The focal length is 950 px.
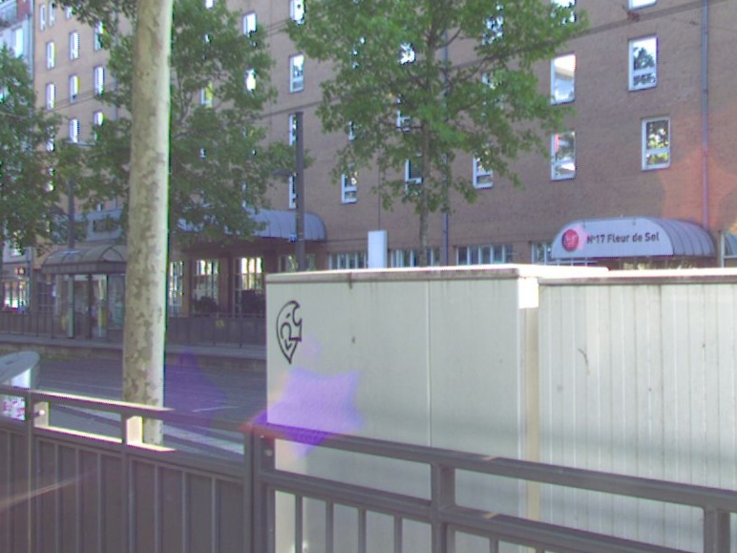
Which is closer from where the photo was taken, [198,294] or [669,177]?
[669,177]

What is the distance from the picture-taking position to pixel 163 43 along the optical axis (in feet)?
14.1

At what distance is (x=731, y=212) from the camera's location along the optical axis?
2961 cm

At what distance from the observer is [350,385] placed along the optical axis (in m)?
19.0

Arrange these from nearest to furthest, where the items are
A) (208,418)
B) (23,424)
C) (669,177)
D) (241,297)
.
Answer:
(23,424), (208,418), (669,177), (241,297)

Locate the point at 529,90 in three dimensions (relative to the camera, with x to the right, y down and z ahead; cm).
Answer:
(334, -374, 1947)

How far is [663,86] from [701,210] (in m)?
4.37

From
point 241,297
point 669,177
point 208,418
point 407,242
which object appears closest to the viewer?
point 208,418

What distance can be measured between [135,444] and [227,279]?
132 ft

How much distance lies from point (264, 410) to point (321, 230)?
30167 mm

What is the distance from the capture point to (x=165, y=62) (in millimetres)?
4310

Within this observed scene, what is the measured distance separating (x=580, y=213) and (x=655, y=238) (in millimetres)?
5566

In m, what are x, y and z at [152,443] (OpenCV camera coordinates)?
(-2.18, 1.65, 9.86)

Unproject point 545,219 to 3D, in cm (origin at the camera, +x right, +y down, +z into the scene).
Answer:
(661, -206, 3510)

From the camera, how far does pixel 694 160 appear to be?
3059 cm

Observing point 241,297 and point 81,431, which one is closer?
point 81,431

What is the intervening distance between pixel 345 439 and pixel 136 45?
7.50 m

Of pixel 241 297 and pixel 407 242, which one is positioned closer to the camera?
pixel 407 242

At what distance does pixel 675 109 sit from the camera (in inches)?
1224

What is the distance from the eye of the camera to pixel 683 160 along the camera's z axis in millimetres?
30883

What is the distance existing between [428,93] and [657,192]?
13.3m

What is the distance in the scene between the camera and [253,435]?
11232 millimetres

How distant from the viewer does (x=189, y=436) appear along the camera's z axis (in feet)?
33.4
